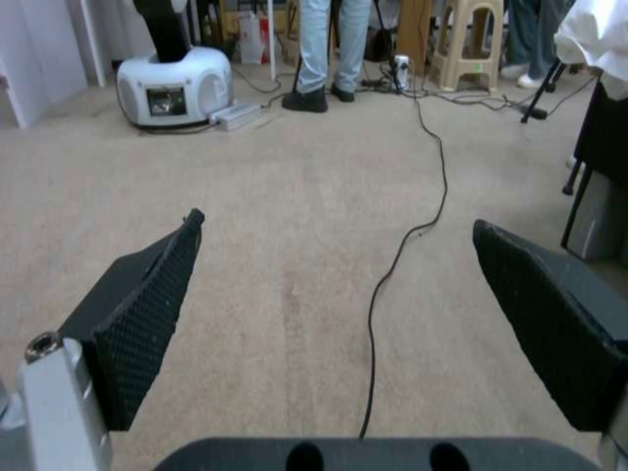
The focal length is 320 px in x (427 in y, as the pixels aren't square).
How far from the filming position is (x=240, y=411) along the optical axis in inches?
20.49

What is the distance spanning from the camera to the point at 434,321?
2.152 feet

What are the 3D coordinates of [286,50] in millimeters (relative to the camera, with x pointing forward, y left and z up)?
(2698, 239, 1209)

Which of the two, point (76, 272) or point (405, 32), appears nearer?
point (76, 272)

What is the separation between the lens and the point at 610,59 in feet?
1.757

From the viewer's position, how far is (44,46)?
5.905 ft

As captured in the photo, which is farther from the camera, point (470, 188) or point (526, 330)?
point (470, 188)

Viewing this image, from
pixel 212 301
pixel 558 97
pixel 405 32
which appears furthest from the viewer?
pixel 405 32

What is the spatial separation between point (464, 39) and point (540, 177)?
111.2cm

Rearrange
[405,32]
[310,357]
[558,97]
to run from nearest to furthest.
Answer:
[310,357] < [558,97] < [405,32]

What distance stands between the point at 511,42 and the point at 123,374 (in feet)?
9.310

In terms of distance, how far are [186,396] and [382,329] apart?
1.221ft

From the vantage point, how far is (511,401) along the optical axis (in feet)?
1.728

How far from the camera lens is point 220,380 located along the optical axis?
0.561 m

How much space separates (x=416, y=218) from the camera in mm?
941

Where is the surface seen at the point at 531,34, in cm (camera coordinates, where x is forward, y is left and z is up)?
(213.4, -147.2, 104.9)

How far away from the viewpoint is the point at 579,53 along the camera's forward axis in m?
0.581

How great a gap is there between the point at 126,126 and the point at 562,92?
2537 millimetres

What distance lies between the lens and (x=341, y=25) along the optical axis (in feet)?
5.830

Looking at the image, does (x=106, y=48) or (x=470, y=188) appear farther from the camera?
(x=106, y=48)

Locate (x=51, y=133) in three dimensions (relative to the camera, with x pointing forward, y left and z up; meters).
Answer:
(1.529, 1.272, 0.390)

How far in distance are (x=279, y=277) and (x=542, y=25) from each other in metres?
2.160

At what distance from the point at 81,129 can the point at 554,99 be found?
2.604 metres
